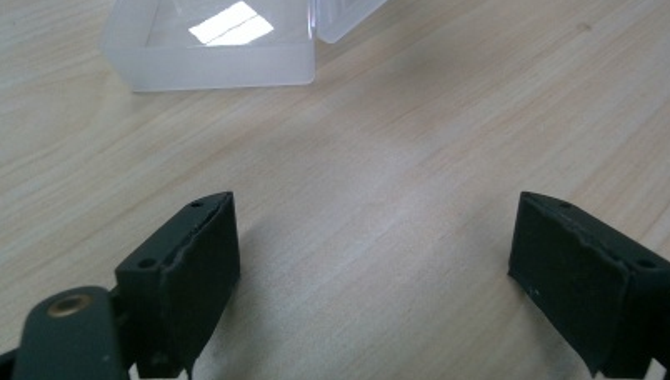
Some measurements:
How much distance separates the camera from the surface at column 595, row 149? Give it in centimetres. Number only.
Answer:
12.2
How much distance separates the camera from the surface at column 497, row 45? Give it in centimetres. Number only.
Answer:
14.7
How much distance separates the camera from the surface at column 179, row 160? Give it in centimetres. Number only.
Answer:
11.9
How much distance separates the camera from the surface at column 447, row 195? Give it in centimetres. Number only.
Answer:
11.3
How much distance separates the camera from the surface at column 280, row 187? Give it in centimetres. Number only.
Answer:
11.4
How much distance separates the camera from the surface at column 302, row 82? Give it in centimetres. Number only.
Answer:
13.5
